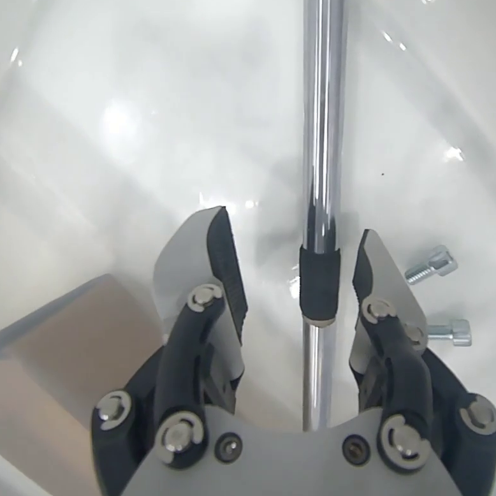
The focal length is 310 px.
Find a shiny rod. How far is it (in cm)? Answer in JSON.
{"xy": [325, 109], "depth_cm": 12.0}
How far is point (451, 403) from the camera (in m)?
0.072
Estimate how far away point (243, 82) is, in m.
0.128
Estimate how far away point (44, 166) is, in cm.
15.7
